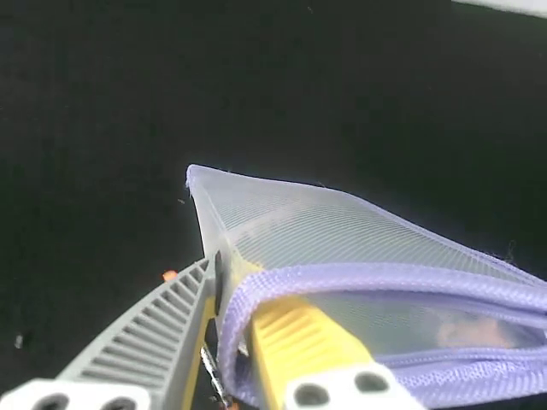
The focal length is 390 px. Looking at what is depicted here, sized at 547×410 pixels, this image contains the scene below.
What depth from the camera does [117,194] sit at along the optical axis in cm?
28.2

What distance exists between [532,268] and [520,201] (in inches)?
2.25

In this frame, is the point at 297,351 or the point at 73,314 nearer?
the point at 297,351

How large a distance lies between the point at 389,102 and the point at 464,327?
0.232 meters

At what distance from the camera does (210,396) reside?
265 mm

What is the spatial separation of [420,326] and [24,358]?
243mm

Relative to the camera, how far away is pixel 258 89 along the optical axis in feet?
1.039

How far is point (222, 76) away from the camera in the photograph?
31.5 centimetres

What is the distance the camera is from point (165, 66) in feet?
1.015

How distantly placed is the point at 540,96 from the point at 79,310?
42.3 centimetres

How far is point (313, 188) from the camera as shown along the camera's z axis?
11.41 inches

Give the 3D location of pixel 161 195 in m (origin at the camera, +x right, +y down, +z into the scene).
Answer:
(-0.075, -0.004, 0.287)

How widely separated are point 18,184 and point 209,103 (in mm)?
149

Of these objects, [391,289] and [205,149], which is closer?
[391,289]

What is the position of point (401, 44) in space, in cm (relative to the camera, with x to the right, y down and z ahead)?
(12.2, -13.7, 34.4)

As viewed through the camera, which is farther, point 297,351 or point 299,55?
point 299,55

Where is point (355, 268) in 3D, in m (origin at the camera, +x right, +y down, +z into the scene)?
(0.027, 0.020, 0.115)

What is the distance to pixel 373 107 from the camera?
1.083 ft

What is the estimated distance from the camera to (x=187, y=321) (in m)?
0.098

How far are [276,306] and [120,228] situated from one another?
0.203 m

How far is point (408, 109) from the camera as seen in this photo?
334 millimetres
